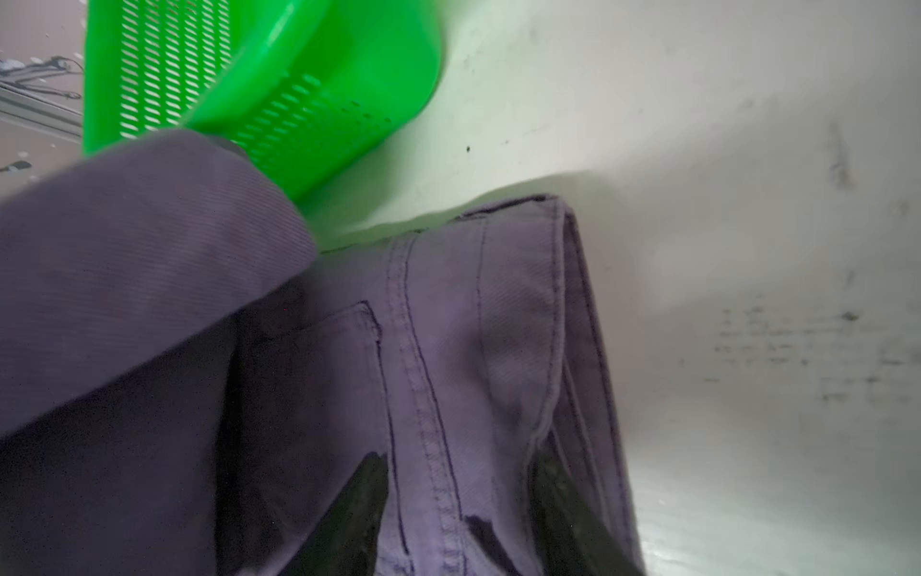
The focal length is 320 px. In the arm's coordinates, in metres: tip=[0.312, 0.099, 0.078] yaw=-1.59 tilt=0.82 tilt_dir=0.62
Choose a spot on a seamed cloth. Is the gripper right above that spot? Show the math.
Seamed cloth: pixel (449, 324)
Where the gripper would land: (484, 454)
Gap right in the image ≈ -0.012 m
Gap up in the image ≈ 0.040 m
Image right, in the arm's axes = (cos(yaw), sin(yaw)) = (cos(-1.59), sin(-1.59)) = (-0.019, -1.000)
Image up, in the arm's axes = (-sin(yaw), cos(yaw)) = (1.000, -0.019)
Move = gap right × image right + gap up × image up = -0.012 × (-0.019, -1.000) + 0.040 × (1.000, -0.019) = (0.040, 0.011) m
Goal = tip + move = (0.312, 0.099) + (0.040, 0.011) = (0.352, 0.110) m
Length of the move = √(0.040² + 0.011²) = 0.041 m
Lined up (within 0.02 m)? 0.041 ≥ 0.02, so no
